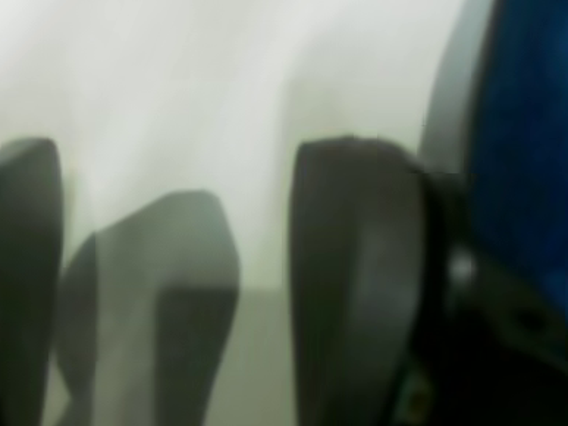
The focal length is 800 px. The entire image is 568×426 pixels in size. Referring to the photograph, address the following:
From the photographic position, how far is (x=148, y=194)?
0.132m

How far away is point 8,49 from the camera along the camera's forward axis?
120mm

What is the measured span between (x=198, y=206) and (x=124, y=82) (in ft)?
0.079

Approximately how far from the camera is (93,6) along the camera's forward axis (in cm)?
12.5

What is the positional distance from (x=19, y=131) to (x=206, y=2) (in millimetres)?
37

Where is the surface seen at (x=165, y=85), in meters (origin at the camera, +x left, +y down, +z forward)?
(0.020, -0.021, 0.131)

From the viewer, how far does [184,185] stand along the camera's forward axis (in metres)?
0.134

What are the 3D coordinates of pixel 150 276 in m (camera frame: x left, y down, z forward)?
(0.023, 0.011, 0.134)

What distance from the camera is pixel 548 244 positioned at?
0.452ft

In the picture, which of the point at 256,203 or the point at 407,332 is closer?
the point at 407,332

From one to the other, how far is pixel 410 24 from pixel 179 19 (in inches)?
1.68

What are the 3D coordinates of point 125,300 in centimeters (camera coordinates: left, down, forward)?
(2.7, 1.5, 13.2)

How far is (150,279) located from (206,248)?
0.011 meters

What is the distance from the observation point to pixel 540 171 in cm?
13.5

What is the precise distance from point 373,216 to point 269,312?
60 millimetres

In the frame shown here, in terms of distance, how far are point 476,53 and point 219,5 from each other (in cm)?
5.0

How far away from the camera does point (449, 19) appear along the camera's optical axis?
0.150 m

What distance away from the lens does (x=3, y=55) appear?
12.0 centimetres

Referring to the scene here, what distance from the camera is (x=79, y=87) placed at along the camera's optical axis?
12.5 centimetres
